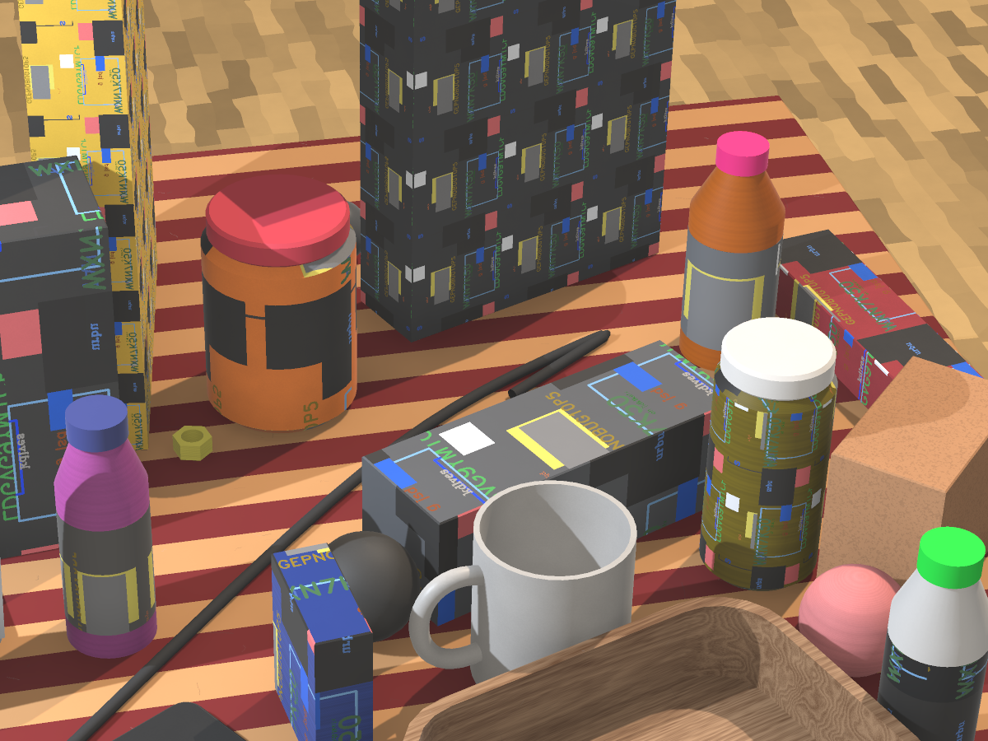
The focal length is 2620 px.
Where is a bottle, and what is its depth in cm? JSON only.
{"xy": [731, 248], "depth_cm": 150.4}
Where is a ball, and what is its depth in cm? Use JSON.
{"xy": [849, 616], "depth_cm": 129.1}
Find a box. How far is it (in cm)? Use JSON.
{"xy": [547, 435], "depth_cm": 137.9}
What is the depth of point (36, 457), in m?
1.359
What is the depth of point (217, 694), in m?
1.303
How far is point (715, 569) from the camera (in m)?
1.380
